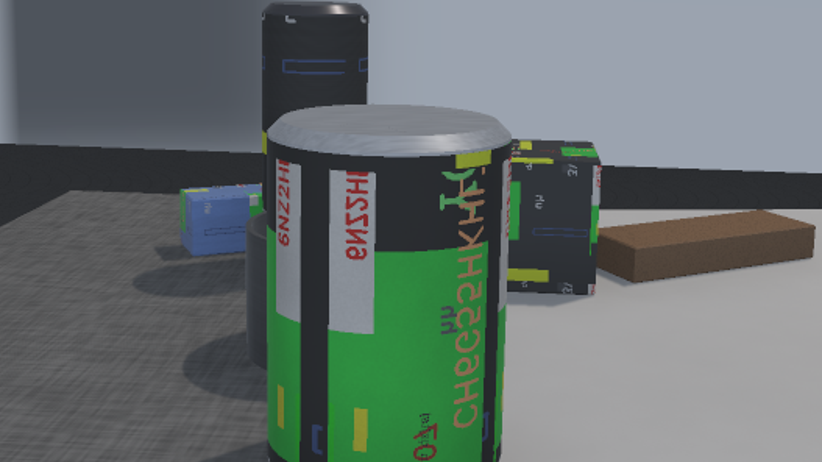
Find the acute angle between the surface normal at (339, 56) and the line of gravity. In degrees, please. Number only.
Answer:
90
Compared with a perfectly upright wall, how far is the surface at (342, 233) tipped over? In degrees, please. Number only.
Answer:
0
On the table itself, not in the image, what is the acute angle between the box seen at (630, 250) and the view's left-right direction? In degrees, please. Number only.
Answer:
26
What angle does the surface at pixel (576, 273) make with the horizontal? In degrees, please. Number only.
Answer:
90
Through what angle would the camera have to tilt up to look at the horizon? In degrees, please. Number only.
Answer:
14
